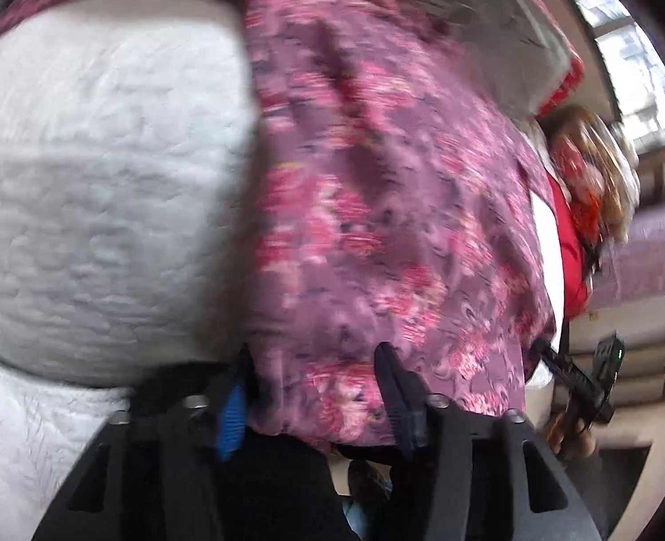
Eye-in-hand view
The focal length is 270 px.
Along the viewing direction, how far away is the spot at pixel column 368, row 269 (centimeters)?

13.0cm.

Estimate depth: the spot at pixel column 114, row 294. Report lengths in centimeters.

Somewhere near 9.2cm.

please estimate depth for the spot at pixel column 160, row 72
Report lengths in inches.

3.6in, roughly.

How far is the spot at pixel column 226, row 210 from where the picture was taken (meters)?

Looks like 0.112m.

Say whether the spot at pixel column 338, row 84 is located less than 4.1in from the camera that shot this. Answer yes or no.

No

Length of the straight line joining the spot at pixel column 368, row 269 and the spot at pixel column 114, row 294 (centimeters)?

Looks like 11.9cm.

